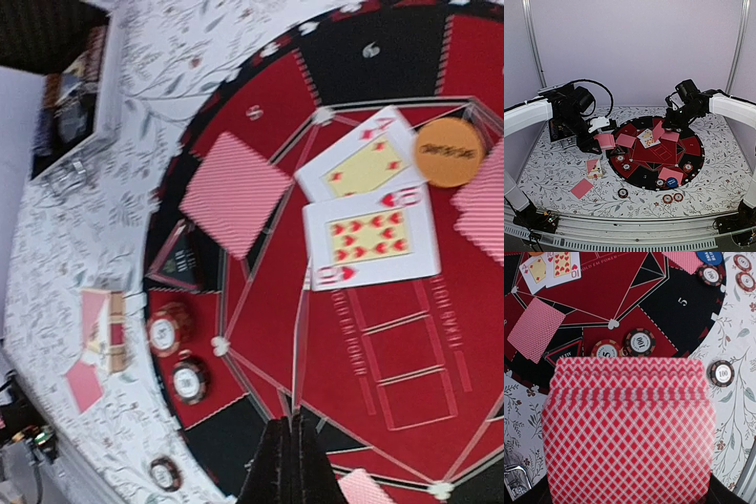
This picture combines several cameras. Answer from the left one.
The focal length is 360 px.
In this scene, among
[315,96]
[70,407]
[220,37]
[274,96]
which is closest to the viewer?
[315,96]

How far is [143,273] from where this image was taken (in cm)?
35.6

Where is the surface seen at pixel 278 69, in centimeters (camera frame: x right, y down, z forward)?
(2.1, -15.8, 28.3)

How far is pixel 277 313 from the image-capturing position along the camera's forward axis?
0.267m

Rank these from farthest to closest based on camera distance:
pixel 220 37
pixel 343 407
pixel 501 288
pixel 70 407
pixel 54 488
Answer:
pixel 54 488 → pixel 70 407 → pixel 220 37 → pixel 343 407 → pixel 501 288

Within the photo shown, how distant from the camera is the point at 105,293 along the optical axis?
0.362 m

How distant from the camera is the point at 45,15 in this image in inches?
14.72

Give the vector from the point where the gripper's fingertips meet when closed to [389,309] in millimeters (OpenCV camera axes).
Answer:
(80, -14, 128)

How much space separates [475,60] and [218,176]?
0.747 ft

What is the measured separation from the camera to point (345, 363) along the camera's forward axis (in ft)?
0.772

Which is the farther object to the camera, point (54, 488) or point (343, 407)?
point (54, 488)

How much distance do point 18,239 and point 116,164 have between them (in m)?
0.332

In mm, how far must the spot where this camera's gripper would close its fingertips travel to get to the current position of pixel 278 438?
16

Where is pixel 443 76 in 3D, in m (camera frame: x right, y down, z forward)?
(0.133, -0.126, 0.207)

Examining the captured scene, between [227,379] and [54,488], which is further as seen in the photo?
[54,488]

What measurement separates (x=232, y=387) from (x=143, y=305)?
13.0 centimetres

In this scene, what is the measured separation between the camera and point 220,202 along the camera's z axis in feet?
0.996

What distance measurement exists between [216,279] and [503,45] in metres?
0.294

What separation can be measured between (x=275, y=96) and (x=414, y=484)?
322 millimetres

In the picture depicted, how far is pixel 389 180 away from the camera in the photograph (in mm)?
227

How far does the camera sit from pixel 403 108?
8.77 inches

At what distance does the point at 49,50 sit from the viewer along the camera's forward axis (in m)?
0.455

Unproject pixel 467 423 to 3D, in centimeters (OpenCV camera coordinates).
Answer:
(13.8, 11.3, 18.5)

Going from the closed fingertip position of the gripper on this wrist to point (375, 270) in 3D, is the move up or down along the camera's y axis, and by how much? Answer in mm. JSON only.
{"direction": "up", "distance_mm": 39}

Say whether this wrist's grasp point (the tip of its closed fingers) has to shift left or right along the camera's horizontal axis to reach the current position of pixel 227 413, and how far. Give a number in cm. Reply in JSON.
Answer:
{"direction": "left", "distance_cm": 3.4}

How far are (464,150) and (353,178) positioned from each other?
80mm
